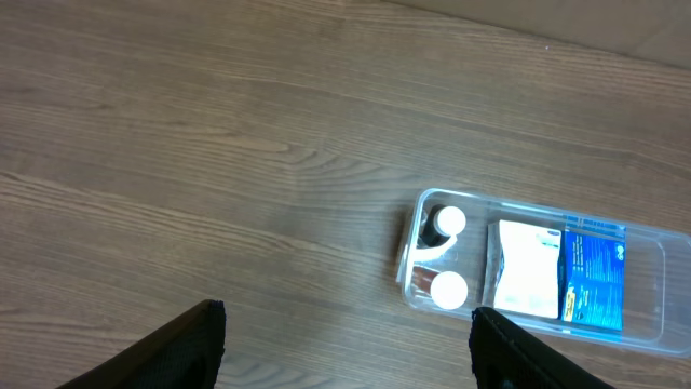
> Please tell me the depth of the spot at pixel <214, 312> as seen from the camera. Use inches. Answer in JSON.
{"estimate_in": 3.5}
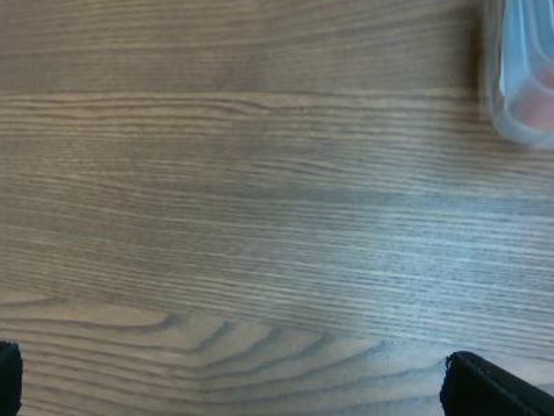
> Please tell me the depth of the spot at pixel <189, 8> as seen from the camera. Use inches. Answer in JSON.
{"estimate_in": 13.7}
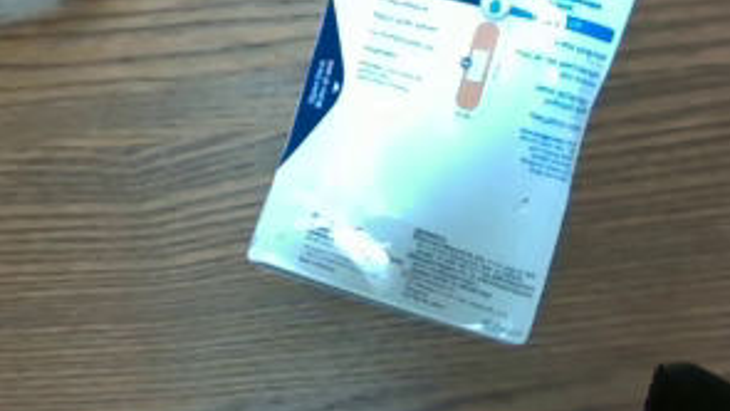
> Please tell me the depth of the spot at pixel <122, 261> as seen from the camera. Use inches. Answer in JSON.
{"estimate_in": 10.7}
